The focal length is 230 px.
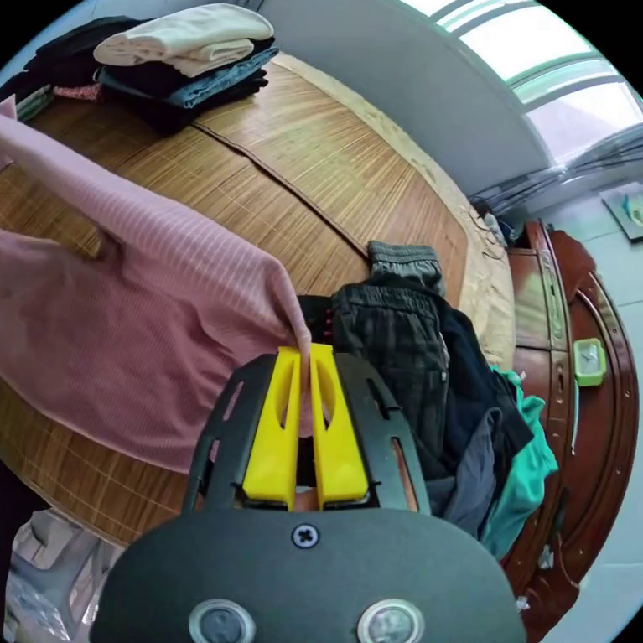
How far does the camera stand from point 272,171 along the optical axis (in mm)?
500

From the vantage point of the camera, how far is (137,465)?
9.24 inches

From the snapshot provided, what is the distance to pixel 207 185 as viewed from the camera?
41.1cm

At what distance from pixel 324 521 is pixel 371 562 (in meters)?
0.02

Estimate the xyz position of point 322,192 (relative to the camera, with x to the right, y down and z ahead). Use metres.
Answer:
(0.005, -0.334, 0.565)

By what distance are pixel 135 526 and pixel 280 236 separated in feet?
1.97

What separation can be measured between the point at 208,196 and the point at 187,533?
0.52 metres

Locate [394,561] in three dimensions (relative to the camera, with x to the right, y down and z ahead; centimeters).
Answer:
(1.8, 5.2, 3.3)

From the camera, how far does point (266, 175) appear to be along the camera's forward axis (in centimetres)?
49.1

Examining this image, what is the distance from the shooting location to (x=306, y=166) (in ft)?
1.84

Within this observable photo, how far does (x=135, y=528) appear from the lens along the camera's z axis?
0.19 metres

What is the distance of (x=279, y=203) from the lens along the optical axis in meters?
0.49

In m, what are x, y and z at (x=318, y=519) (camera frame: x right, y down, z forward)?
(0.000, 0.046, 0.042)

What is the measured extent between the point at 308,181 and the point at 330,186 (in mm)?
68

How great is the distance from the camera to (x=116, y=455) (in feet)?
0.74

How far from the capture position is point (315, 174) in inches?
22.49
